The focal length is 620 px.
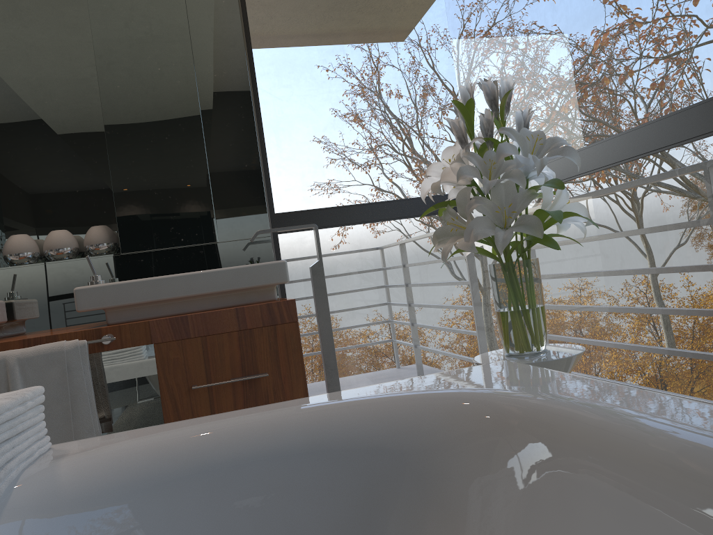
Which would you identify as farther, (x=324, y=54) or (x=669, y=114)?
(x=324, y=54)

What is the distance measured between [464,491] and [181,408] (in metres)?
1.31

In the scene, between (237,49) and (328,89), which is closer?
(237,49)

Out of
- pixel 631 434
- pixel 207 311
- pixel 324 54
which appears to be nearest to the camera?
pixel 631 434

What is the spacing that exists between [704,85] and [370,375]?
6.12 meters

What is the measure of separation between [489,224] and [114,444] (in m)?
1.02

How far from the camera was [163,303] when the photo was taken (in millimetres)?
2247

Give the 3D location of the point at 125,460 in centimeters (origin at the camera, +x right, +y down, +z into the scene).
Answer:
(-43, 37, 115)

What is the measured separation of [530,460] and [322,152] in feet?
14.9

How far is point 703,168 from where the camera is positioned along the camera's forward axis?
4.85m

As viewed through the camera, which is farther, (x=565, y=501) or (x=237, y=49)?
(x=237, y=49)

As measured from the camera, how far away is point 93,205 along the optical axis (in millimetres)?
2747

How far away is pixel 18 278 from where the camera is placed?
97.0 inches

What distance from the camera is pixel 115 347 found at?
210 cm

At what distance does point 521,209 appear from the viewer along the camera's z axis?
1.60 m

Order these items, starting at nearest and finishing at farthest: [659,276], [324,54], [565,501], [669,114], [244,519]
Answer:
[565,501] → [244,519] → [669,114] → [659,276] → [324,54]

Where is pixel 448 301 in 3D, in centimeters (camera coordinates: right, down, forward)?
(81, 36, 549)

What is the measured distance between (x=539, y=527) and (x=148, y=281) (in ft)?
5.36

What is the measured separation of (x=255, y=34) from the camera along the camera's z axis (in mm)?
8314

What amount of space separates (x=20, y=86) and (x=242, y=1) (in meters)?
1.04

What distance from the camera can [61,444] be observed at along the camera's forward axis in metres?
1.27

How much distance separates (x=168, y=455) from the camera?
118 centimetres

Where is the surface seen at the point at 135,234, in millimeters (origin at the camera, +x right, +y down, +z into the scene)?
(-916, -112, 2560)
